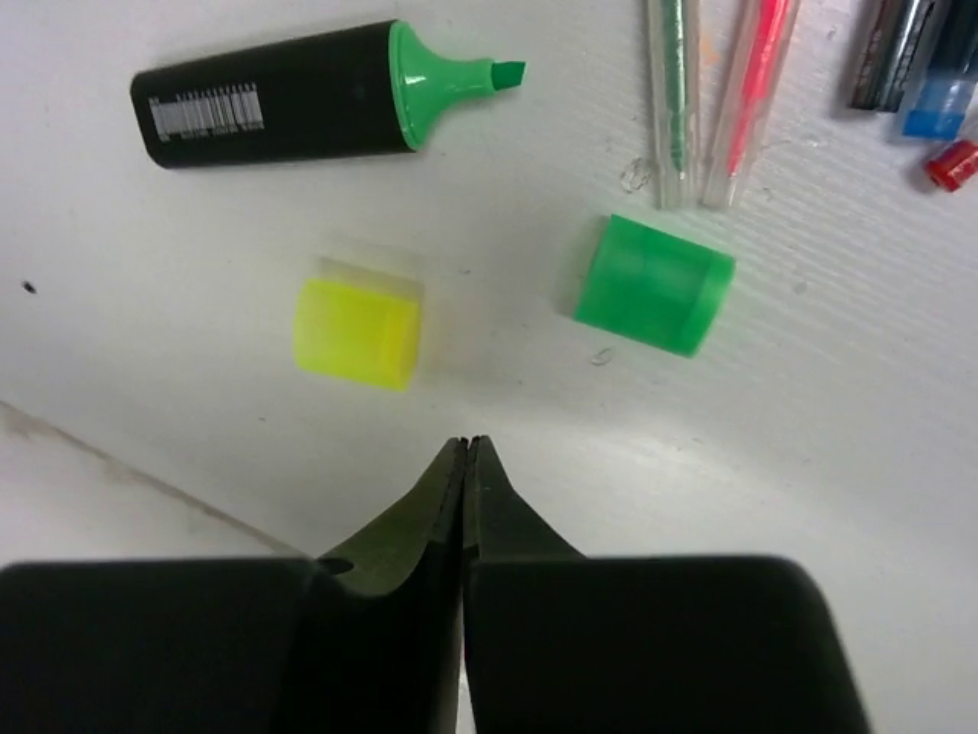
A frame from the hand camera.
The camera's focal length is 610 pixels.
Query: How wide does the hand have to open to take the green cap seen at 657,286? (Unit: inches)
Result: around 1.2 in
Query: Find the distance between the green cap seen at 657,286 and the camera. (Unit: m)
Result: around 0.137 m
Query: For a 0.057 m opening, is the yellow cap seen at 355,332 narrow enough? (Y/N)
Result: Y
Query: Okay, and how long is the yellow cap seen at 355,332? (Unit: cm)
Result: around 3.6 cm
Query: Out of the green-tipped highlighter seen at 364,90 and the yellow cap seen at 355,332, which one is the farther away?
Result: the yellow cap
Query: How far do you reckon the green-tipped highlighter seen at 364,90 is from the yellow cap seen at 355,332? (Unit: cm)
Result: around 6.0 cm
